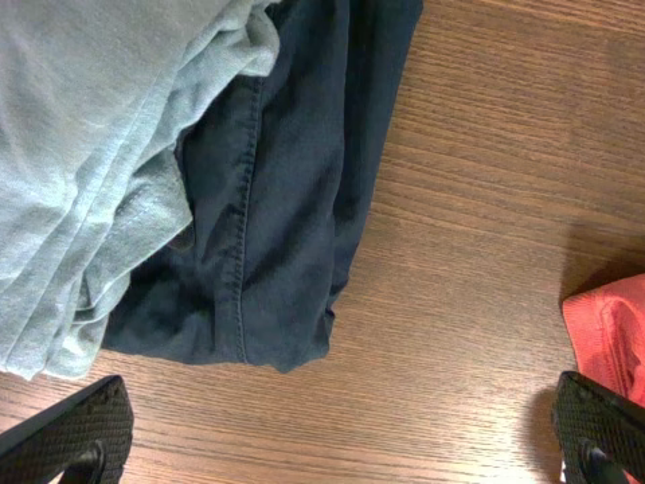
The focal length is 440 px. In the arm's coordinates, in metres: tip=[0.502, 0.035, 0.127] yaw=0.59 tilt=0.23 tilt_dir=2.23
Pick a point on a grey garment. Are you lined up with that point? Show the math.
Grey garment: at (65, 86)
Spot straight below the gripper: (348, 261)
Gap right in the image ≈ -0.077 m
Gap up in the image ≈ 0.070 m
Image right, in the arm's axes = (cos(yaw), sin(yaw)) = (cos(0.59), sin(0.59)) = (0.831, 0.556)
Image up, in the arm's axes = (-sin(yaw), cos(yaw)) = (-0.556, 0.831)
Move = gap right × image right + gap up × image up = -0.077 × (0.831, 0.556) + 0.070 × (-0.556, 0.831) = (-0.103, 0.015) m
Goal = tip + move = (0.502, 0.035) + (-0.103, 0.015) = (0.399, 0.050) m
Length of the move = √((-0.103)² + 0.015²) = 0.104 m
Lined up (within 0.02 m)? 0.104 ≥ 0.02, so no
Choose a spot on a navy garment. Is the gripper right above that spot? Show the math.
Navy garment: at (231, 295)
Spot straight below the gripper: (348, 261)
Gap right in the image ≈ -0.047 m
Gap up in the image ≈ -0.008 m
Image right, in the arm's axes = (cos(yaw), sin(yaw)) = (cos(0.59), sin(0.59)) = (0.831, 0.556)
Image up, in the arm's axes = (-sin(yaw), cos(yaw)) = (-0.556, 0.831)
Move = gap right × image right + gap up × image up = -0.047 × (0.831, 0.556) + (-0.008) × (-0.556, 0.831) = (-0.035, -0.033) m
Goal = tip + move = (0.502, 0.035) + (-0.035, -0.033) = (0.467, 0.002) m
Length of the move = √((-0.035)² + (-0.033)²) = 0.048 m
Lined up (within 0.02 m)? 0.048 ≥ 0.02, so no
